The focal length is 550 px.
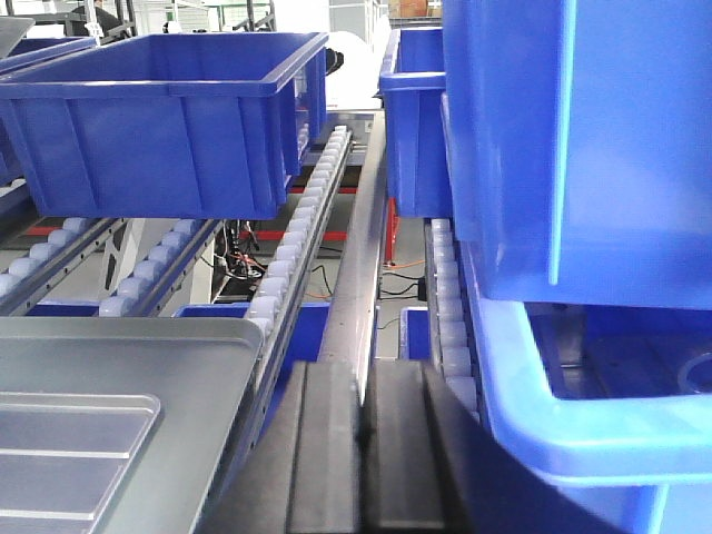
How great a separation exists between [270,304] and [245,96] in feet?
0.790

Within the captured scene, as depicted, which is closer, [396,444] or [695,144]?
[396,444]

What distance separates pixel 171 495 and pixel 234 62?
829 mm

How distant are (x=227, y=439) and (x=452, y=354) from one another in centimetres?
20.1

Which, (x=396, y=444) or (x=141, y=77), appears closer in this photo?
(x=396, y=444)

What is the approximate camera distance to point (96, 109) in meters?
0.620

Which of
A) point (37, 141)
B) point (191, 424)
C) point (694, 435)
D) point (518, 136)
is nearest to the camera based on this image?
point (694, 435)

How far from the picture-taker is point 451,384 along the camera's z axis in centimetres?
43.3

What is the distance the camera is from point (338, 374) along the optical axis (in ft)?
0.340

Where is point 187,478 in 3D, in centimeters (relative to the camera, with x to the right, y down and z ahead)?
(-9.7, 13.3, 32.0)

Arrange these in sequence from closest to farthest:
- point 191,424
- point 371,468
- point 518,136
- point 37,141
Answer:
1. point 371,468
2. point 518,136
3. point 191,424
4. point 37,141

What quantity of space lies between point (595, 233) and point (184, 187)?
529mm

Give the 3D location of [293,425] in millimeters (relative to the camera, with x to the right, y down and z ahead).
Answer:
(-10, 29, 91)

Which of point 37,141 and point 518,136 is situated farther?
point 37,141

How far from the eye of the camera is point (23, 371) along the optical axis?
1.370 feet

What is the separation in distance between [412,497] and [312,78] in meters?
0.937

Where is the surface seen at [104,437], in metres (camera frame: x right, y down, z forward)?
(-0.161, 0.121, 0.356)

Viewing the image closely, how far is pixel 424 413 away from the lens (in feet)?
0.311

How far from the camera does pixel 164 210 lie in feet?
2.245

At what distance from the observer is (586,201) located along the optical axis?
22.2 cm

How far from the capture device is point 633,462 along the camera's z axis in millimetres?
175

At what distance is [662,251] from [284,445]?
7.95 inches

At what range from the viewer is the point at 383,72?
0.579 metres
